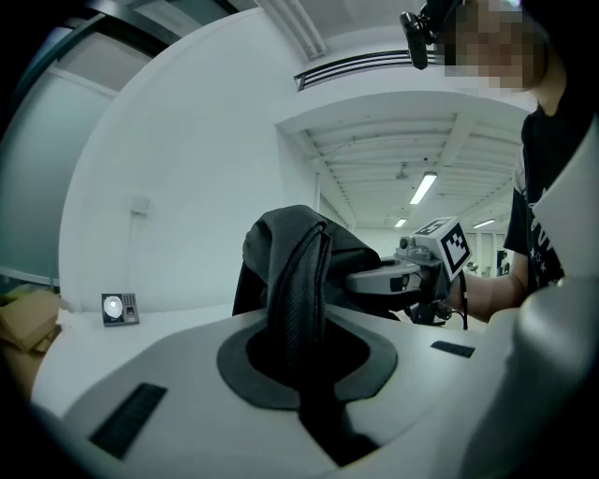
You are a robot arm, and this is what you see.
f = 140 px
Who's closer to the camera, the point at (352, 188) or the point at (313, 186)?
point at (313, 186)

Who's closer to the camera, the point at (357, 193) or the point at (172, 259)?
point at (172, 259)

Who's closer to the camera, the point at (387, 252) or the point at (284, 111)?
point at (284, 111)

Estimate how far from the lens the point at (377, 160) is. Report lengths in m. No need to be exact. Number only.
1.9

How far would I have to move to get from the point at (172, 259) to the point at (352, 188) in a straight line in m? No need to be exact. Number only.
3.4

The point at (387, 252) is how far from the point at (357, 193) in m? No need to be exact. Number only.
2.9

